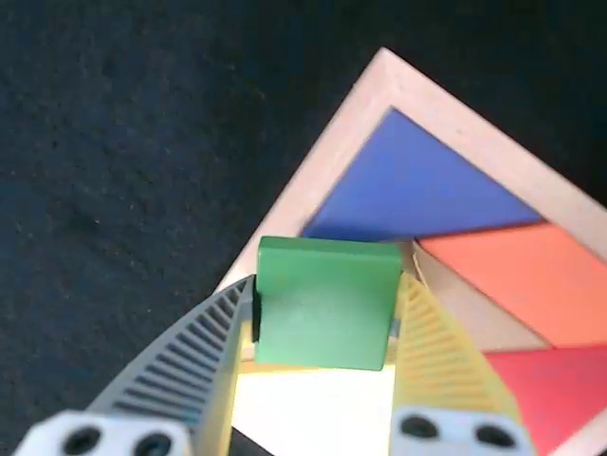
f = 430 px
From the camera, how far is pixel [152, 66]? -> It's about 0.119 metres away.
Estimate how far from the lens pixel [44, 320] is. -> 0.152 metres from the camera.
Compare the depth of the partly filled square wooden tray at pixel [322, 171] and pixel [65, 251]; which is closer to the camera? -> Closer: the partly filled square wooden tray at pixel [322, 171]
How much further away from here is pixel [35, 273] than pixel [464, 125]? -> by 0.034 metres
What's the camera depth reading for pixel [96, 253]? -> Pixel [96, 253] sits about 0.141 metres away.
